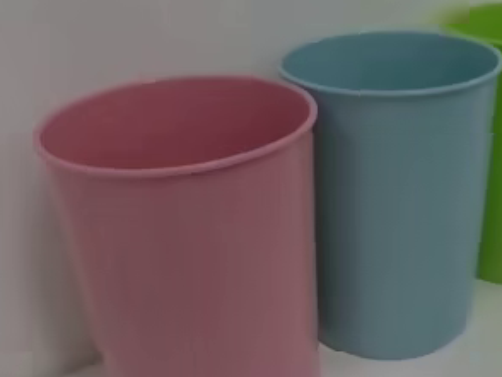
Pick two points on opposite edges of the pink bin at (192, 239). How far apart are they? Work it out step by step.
Actual span: about 14.2 cm
Edge pixels: (79, 274), (313, 271)
Span in the image = sqrt((313 - 79)^2 + (274 - 271)^2) = 234 px
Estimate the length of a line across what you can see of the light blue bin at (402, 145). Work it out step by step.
Actual span: about 26.8 cm
Edge pixels: (392, 33), (392, 359)
Span in the image = 359 - 33 = 326 px
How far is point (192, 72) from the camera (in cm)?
50.0
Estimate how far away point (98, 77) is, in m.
0.459
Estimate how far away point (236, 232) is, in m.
0.364
